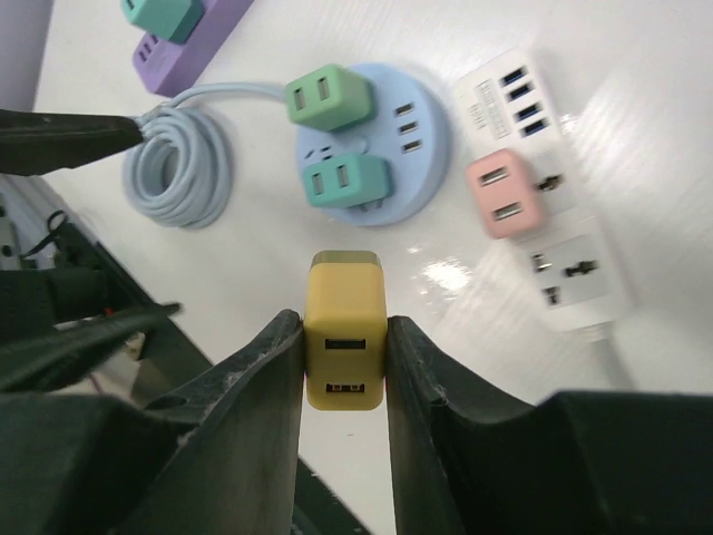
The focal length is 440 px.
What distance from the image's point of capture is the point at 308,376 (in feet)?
0.451

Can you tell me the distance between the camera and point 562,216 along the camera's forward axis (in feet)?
0.771

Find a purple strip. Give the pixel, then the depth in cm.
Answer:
[212,22], 36.0 cm

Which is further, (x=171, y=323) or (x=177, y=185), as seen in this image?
(x=171, y=323)

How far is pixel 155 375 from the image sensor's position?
491 millimetres

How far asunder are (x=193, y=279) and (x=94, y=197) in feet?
0.619

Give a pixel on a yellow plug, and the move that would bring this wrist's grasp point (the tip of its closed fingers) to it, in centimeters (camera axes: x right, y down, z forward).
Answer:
[345, 334], offset (0.0, 0.2, -2.0)

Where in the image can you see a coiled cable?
(178, 167)

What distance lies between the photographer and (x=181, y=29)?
0.353 m

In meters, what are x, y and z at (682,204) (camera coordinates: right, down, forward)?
(0.176, -0.032, 0.231)

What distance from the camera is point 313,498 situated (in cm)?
39.2

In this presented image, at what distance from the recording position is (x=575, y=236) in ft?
0.763

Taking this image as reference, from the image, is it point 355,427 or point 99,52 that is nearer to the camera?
point 355,427

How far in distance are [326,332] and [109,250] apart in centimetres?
47.1

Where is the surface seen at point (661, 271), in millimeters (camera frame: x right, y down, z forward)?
(170, 4, 239)

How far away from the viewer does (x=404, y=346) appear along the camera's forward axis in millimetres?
105

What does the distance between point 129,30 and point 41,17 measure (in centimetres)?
22.0

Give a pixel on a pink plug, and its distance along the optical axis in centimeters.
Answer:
[504,192], 20.5 centimeters

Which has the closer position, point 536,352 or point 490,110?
point 490,110

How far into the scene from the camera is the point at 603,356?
258 millimetres

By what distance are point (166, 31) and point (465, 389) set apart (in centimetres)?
38.2
